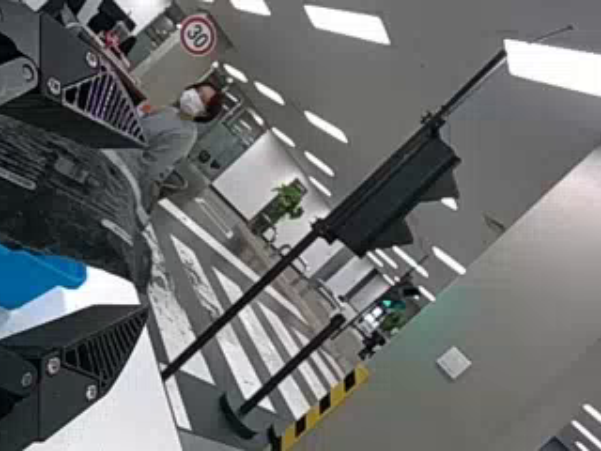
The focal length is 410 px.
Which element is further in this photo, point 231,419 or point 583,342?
point 231,419

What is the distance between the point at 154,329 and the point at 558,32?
2776mm

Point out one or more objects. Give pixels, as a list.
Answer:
- packet (49, 188)

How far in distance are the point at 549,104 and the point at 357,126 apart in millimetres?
3566

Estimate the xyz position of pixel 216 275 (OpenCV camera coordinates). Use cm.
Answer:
(-101.4, 60.0, 488.2)

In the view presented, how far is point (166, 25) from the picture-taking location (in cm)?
663.4

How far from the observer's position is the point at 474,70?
301.7 cm

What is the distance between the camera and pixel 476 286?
2.270m

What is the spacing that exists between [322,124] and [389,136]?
2.004 meters

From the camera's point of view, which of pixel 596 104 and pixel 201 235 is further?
pixel 201 235

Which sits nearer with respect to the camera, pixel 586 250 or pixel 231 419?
pixel 586 250

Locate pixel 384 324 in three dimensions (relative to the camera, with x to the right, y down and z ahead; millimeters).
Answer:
(1700, 2028, 8458)

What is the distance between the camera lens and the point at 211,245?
6.006 meters

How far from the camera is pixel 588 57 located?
6.616 feet

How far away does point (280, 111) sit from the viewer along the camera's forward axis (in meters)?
7.403

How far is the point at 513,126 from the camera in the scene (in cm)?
299.3

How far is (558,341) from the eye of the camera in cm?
192.1

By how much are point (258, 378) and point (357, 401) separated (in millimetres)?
1278
